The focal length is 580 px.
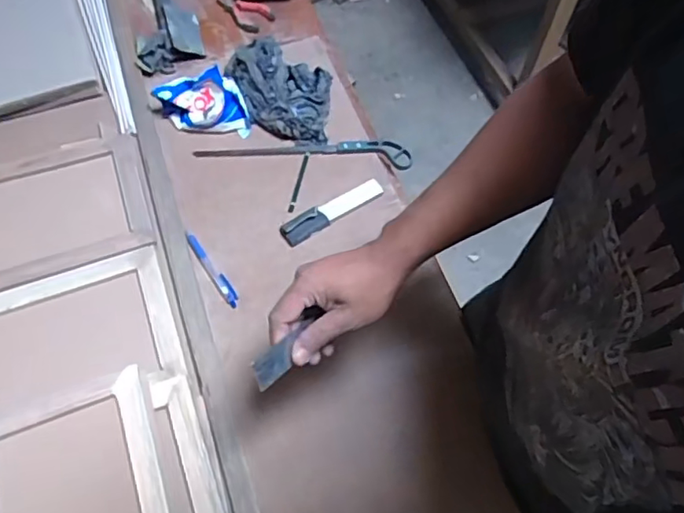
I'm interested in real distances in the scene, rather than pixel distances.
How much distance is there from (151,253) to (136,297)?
6.2 centimetres

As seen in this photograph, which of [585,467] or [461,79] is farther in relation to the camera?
[461,79]

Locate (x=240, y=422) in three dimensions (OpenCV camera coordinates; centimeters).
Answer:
(-12.2, 19.9, 69.4)

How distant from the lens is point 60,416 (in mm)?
644

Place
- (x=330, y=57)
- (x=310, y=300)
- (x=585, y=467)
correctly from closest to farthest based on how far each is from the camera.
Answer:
(x=585, y=467) → (x=310, y=300) → (x=330, y=57)

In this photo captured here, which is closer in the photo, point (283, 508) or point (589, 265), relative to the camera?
point (589, 265)

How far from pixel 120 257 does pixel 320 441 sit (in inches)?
14.26

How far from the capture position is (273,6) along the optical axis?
1069 mm

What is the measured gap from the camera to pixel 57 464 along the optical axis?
627 millimetres

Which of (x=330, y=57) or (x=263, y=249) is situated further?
(x=330, y=57)

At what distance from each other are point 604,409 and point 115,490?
1.706 ft

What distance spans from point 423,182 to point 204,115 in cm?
101.9

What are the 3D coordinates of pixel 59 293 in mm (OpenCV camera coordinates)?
(-373, 49, 761)

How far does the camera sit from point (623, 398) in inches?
11.66

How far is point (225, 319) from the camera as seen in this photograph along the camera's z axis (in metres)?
0.75

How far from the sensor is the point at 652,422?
0.27 metres

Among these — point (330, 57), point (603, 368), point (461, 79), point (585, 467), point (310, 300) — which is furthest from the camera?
point (461, 79)

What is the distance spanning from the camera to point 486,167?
1.704 ft

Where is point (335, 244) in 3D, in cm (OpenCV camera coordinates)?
(-1.0, -1.7, 82.4)

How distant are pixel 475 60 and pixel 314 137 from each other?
138.6cm

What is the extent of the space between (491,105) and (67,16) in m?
1.42

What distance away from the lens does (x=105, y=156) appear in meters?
0.85

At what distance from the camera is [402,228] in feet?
1.78
